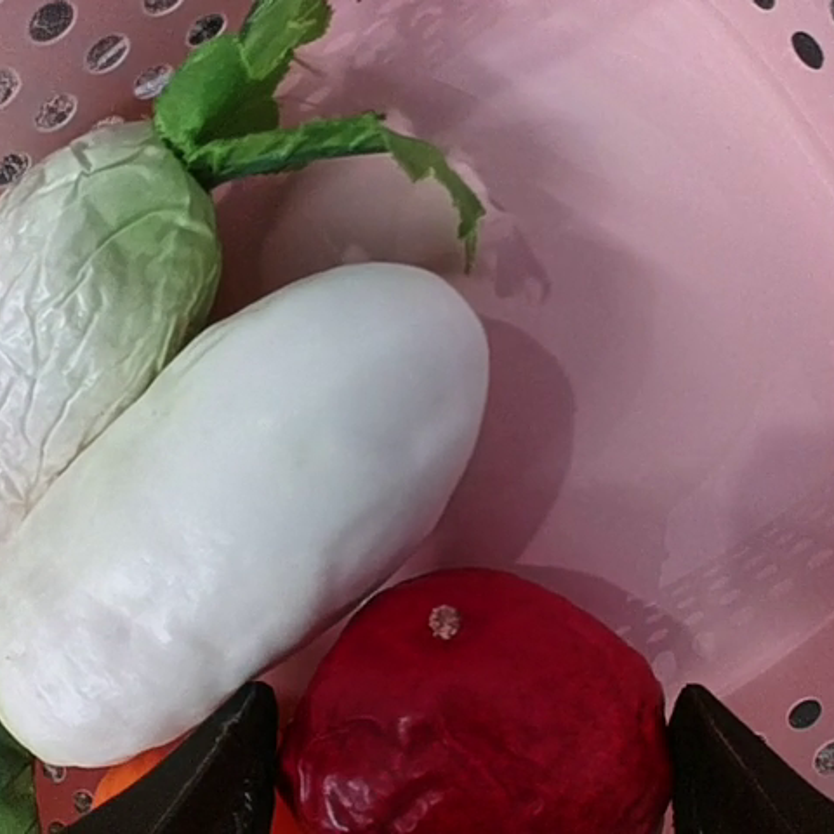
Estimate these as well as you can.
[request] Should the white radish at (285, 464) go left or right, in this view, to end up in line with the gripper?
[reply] right
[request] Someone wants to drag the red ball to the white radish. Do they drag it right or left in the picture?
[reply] left
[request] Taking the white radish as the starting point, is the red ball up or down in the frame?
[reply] down
